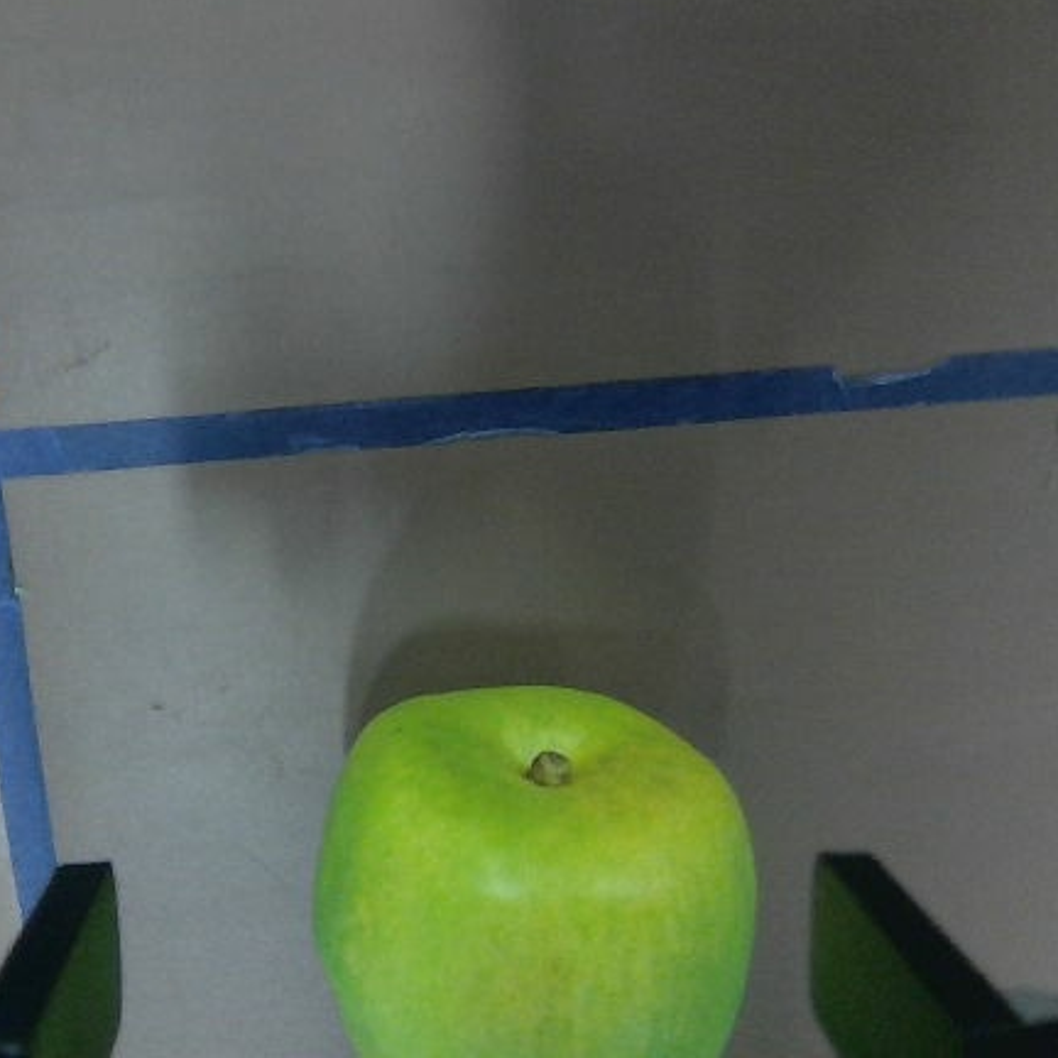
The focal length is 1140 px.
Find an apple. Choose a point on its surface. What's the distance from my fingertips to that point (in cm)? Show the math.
Where the fingertips would meet: pixel (457, 882), depth ≈ 16.0 cm
Apple: pixel (535, 887), depth ≈ 17.8 cm
Forward = object depth - fingertip depth = 17.8 - 16.0 = 1.8 cm
Right of the fingertips ≈ 1.4 cm
Down from the fingertips ≈ 0.7 cm
Straight-line distance = sqrt(forward^2 + right^2 + down^2) = sqrt(1.8^2 + 1.4^2 + 0.7^2) = 2.4 cm
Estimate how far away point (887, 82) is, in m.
0.214
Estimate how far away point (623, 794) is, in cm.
19.1
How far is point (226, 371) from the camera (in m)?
0.226
